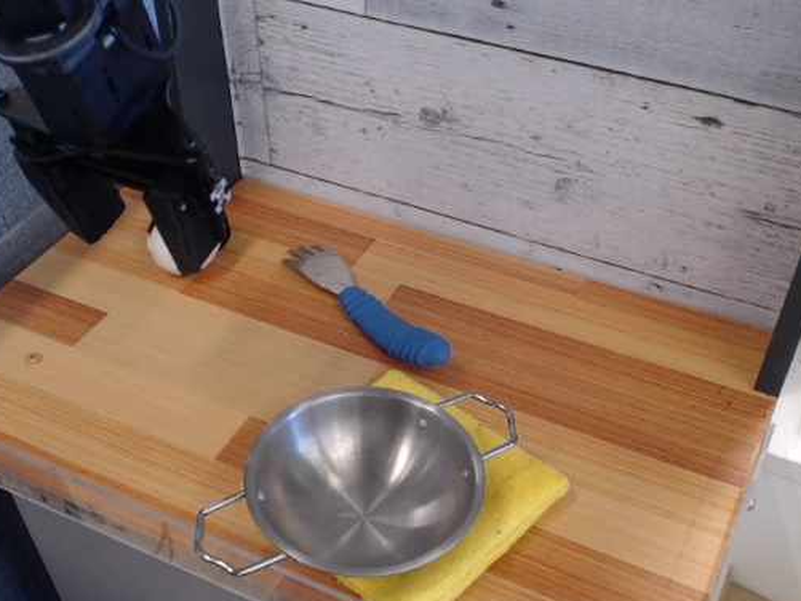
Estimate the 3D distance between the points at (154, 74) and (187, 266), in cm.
7.7
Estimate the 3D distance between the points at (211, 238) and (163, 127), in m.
0.058
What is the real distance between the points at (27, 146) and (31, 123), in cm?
1.7
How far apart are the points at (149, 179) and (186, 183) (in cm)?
1.9
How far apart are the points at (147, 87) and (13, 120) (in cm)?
5.7
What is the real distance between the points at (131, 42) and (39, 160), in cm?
6.9
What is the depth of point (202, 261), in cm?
40.2
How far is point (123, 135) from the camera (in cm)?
36.8
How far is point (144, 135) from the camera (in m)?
0.366
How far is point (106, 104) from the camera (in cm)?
35.4
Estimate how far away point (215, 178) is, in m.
0.375
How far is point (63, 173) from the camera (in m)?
0.402
